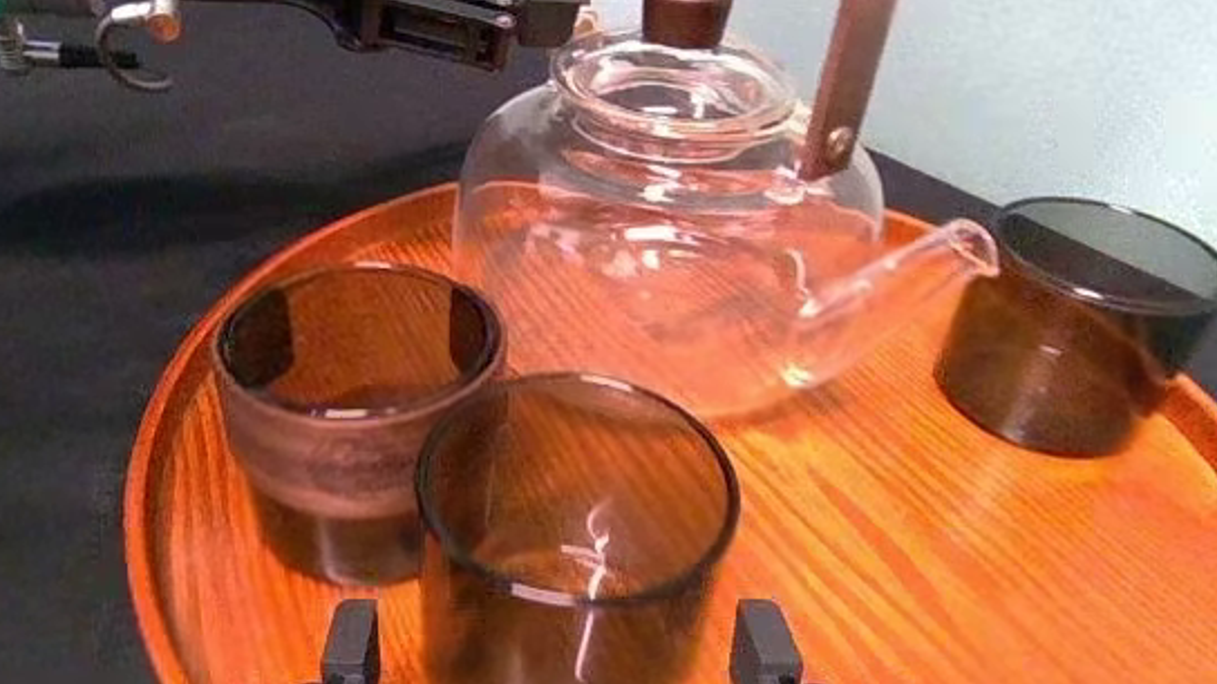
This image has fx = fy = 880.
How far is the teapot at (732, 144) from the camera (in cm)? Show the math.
Physical size ≈ 12.6 cm
Edges: (642, 5), (865, 351)
Apparent size = sqrt((865 - 642)^2 + (351 - 5)^2) = 412 px
Distance = focal length * physical size / apparent size = 880 * 12.6 / 412 = 26.9 cm
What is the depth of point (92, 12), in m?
0.29
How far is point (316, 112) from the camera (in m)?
0.51
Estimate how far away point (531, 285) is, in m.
0.27
